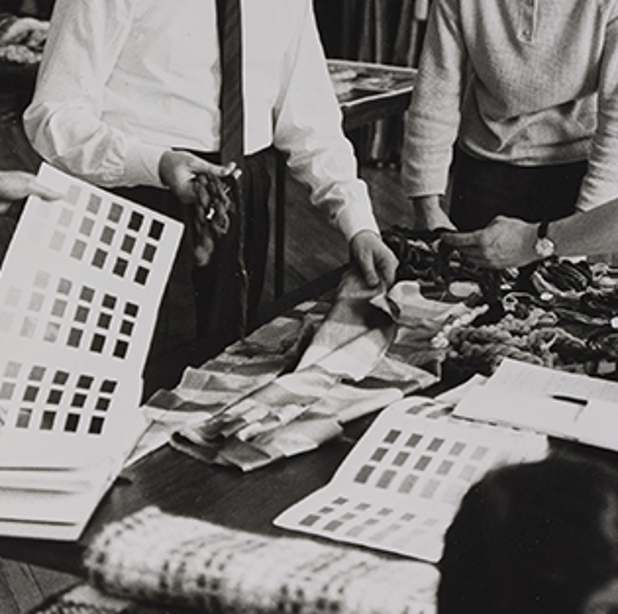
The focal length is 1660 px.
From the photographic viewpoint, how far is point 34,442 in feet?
6.88

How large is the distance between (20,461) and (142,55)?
120 cm

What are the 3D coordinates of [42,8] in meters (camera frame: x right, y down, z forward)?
(-1.29, -1.45, 8.20)

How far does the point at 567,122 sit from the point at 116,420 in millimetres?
1593

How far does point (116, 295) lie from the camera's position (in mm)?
2343

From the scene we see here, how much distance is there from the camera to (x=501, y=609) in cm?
137

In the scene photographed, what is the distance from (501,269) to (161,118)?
0.67 metres

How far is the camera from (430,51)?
3507 millimetres

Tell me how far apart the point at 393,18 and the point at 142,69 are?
4430 millimetres

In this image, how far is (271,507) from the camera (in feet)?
6.79

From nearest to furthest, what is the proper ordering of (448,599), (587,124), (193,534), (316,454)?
(448,599) → (193,534) → (316,454) → (587,124)

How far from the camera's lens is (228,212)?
2871mm

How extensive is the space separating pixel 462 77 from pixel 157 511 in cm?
186

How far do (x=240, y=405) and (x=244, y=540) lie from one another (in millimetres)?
453

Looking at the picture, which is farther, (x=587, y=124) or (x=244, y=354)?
(x=587, y=124)

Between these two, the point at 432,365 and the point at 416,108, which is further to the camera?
the point at 416,108

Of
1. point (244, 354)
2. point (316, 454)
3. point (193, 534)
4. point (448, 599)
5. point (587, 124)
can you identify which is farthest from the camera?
point (587, 124)

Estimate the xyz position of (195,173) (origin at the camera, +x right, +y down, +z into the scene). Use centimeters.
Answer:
(-19, -22, 275)

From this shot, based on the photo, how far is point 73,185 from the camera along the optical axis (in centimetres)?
234

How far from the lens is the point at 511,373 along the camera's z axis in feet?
8.23

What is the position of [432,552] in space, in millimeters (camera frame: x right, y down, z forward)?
(144, 286, 1925)

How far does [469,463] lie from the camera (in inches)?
84.7
